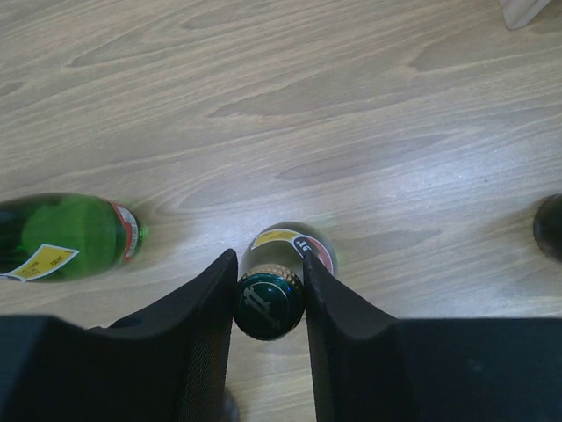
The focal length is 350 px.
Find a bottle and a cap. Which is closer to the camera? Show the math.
Bottle: at (57, 236), depth ≈ 21.9 cm
Cap: at (270, 290), depth ≈ 12.5 cm
Depths: 12.5 < 21.9
Answer: cap
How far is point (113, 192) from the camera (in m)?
0.331
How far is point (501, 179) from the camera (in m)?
0.296
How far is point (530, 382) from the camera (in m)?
0.030
